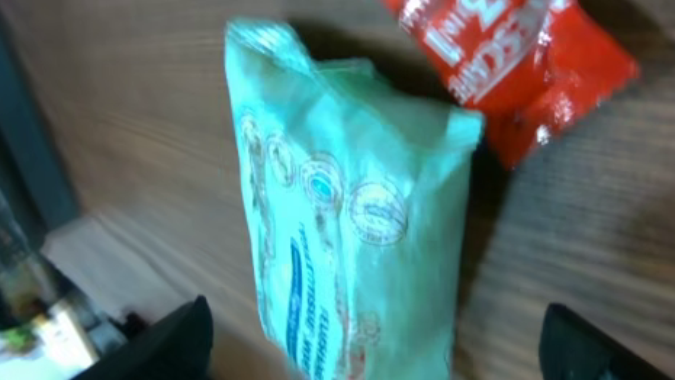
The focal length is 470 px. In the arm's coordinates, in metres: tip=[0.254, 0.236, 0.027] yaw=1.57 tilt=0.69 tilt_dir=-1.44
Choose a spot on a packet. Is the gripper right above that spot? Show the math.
Packet: at (356, 148)
Where the gripper would land: (421, 279)
Error right in the picture ~ -0.015 m
Error up in the picture ~ 0.030 m
Picture right, in the arm's axes = (cos(yaw), sin(yaw)) = (cos(1.57), sin(1.57)) = (0.001, 1.000)
Picture up, in the arm's axes = (-sin(yaw), cos(yaw)) = (-1.000, 0.001)
Move = error right * picture right + error up * picture up = -0.015 * (0.001, 1.000) + 0.030 * (-1.000, 0.001) = (-0.030, -0.015) m
New position = tip + move = (0.254, 0.236) + (-0.030, -0.015) = (0.224, 0.221) m
Distance to move = sqrt((-0.030)**2 + (-0.015)**2) = 0.034 m
Lined up (within 0.02 m)? 0.034 >= 0.02, so no
